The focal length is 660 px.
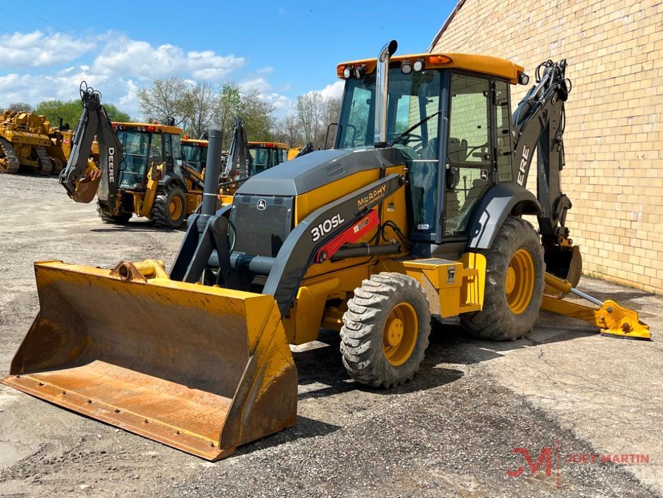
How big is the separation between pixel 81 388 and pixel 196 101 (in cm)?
4622

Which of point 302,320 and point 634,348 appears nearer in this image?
point 302,320

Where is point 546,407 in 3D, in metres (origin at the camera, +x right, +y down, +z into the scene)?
(1.57, 1.15, 4.81)

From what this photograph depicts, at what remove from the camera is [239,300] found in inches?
156

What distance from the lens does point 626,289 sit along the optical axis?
33.0ft

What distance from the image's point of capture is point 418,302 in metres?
5.17

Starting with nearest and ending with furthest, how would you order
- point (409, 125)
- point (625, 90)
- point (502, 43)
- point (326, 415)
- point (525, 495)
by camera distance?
point (525, 495) < point (326, 415) < point (409, 125) < point (625, 90) < point (502, 43)

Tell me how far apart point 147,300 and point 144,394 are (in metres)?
0.65

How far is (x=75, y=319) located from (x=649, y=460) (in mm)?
4246

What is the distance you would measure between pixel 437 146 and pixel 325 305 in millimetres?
1788

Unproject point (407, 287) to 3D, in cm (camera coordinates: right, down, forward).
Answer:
(58, 29, 504)

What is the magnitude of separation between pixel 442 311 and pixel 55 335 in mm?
3171

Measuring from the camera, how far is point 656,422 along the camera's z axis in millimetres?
4570

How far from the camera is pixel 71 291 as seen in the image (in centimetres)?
509

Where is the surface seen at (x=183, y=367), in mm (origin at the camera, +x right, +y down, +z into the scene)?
(-1056, 844, 4695)

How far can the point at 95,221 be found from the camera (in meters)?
17.9

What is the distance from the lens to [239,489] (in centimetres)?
346

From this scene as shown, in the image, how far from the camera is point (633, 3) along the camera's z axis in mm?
10000

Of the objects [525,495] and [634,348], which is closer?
[525,495]

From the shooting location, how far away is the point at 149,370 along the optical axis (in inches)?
191

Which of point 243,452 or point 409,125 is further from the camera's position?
point 409,125

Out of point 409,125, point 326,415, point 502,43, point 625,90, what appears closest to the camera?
point 326,415

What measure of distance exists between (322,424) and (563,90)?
540 centimetres
